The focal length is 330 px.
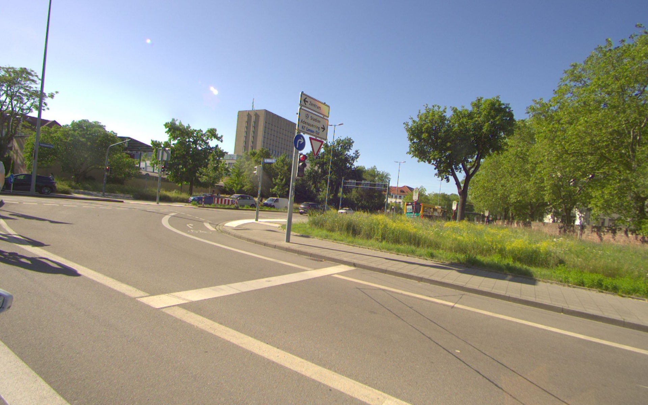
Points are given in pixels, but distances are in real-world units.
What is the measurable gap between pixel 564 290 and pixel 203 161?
49.5 metres

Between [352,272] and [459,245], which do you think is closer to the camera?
[352,272]

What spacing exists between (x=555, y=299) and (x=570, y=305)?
1.28 ft

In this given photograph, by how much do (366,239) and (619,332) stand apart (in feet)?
29.7

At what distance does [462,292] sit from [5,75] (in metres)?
71.7

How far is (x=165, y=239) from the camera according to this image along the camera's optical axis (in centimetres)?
1041

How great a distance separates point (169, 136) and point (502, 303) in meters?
58.6

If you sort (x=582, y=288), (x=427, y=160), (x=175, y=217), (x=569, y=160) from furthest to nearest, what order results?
(x=569, y=160) → (x=427, y=160) → (x=175, y=217) → (x=582, y=288)

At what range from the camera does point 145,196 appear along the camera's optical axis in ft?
128

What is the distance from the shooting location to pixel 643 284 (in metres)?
8.86

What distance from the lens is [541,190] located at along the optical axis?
133 ft

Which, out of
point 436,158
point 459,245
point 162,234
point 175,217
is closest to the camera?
point 162,234

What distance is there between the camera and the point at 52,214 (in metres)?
12.5

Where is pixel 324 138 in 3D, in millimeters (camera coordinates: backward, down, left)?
(-12867, -2722, 56)

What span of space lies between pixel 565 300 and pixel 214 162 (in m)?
50.9

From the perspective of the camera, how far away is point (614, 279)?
10.2 meters

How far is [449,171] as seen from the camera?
25.5 metres

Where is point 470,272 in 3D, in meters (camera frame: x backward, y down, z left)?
(-9.96, 1.77, -4.34)

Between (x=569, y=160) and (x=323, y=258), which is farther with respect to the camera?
(x=569, y=160)

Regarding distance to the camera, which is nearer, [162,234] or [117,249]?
[117,249]

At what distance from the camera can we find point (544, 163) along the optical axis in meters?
37.3

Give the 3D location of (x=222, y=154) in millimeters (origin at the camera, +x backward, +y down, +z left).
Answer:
(-55136, -9109, 17000)

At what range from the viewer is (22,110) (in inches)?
1997
